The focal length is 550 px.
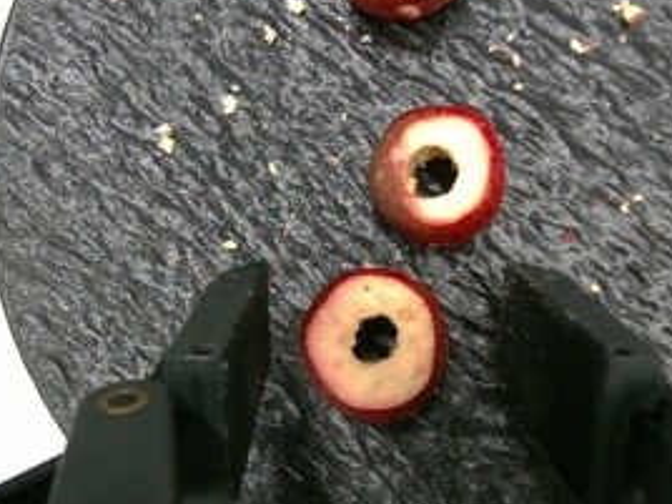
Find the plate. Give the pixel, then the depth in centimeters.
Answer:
[119, 151], 13.7 centimeters

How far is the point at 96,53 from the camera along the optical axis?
5.44 inches

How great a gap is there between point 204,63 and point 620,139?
100mm

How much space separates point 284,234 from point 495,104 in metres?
0.058

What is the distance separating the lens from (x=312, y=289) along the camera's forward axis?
0.423 feet

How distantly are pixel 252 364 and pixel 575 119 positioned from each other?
0.089 m

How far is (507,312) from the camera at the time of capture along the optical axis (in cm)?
10.3

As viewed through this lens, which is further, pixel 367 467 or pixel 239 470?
pixel 367 467

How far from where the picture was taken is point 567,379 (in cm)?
7.5

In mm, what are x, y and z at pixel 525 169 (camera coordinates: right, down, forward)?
(43, -19, 123)

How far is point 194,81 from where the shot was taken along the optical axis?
0.453ft

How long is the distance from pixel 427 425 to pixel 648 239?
0.062 metres

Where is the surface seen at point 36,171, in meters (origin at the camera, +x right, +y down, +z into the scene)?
(-0.074, -0.020, 0.134)

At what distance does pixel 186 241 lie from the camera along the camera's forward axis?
0.441 ft

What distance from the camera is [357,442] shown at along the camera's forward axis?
0.393 ft

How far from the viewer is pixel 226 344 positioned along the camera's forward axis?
7.3 cm

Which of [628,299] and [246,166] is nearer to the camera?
[628,299]

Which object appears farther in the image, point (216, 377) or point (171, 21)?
point (171, 21)
